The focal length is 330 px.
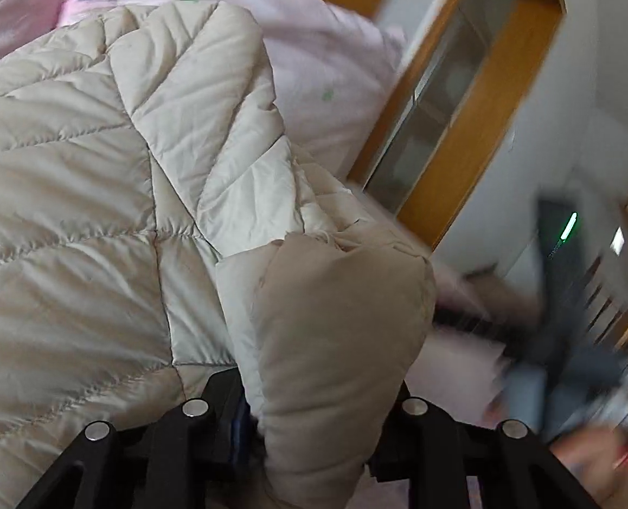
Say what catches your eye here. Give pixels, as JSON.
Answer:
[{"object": "beige puffer jacket", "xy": [55, 245]}]

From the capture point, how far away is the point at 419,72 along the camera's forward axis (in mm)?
810

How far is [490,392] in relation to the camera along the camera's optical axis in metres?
0.326

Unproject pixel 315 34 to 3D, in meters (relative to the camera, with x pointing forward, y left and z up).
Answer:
(0.374, -0.003, 0.291)

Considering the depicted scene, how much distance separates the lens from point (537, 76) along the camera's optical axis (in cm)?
125.3

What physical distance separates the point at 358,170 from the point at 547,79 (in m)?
1.440

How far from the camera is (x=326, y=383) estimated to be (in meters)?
0.062

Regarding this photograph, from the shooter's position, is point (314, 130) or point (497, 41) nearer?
point (314, 130)

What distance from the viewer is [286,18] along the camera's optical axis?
0.335 m

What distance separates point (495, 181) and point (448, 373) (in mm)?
1784

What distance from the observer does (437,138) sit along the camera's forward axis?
1702 millimetres

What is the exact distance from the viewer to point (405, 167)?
5.728 feet

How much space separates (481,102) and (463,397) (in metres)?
1.705

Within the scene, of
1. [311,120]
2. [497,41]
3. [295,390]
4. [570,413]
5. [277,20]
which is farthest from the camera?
[497,41]

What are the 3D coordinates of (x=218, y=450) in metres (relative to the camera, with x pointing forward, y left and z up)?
(0.063, 0.021, -0.044)

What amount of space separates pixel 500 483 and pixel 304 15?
0.463 m

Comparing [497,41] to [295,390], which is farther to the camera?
[497,41]

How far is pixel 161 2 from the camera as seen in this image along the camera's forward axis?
263mm
